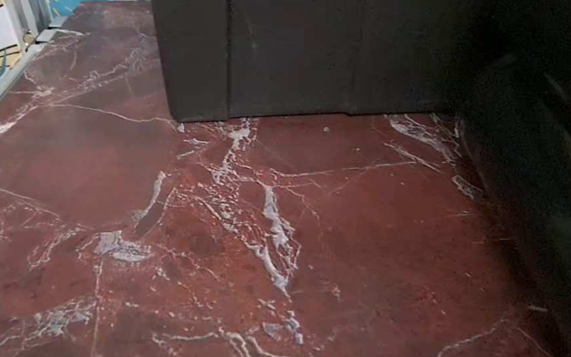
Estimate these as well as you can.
Distance of the spot at 474,258 from the lens?
(1) 24.2 centimetres (2) 7.9 centimetres (3) 13.8 centimetres
(1)
Distance of the spot at 61,181 from the lens?
(1) 191.9 centimetres (2) 50.0 centimetres (3) 98.0 centimetres (4) 25.5 centimetres
(4)
Distance of the spot at 383,201 from the lens?
(1) 26.3 centimetres (2) 45.7 centimetres (3) 79.3 centimetres
(1)
Distance of the spot at 449,147 from the lens?
(1) 48.8 centimetres (2) 29.6 centimetres
(2)
Distance of the spot at 242,156 from the lens?
(1) 66.4 centimetres (2) 28.1 centimetres (3) 102.1 centimetres (4) 43.2 centimetres
(2)
